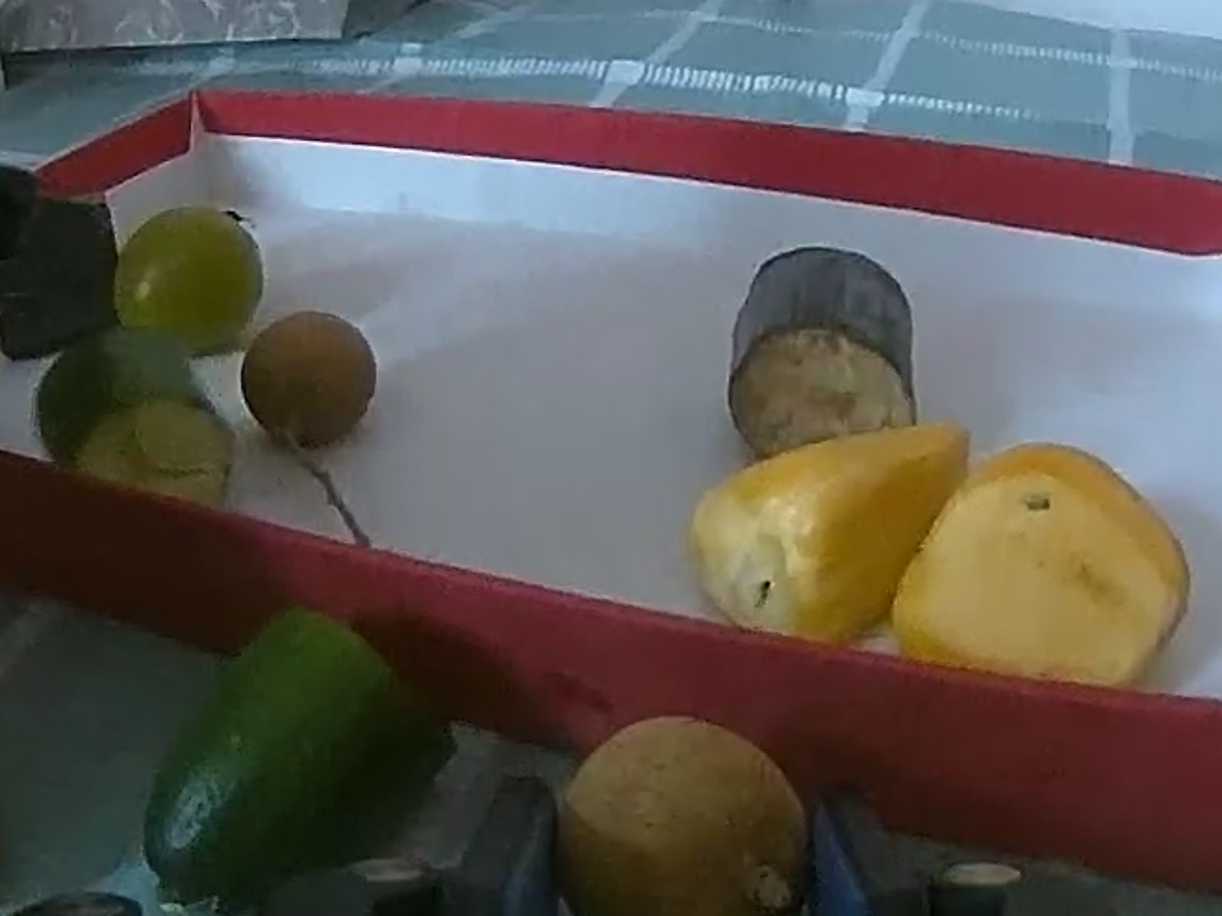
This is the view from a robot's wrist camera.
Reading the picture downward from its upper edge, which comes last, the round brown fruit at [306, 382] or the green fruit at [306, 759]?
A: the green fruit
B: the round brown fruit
A
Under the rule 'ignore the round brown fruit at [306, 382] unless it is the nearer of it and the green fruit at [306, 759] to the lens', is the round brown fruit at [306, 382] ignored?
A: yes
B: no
A
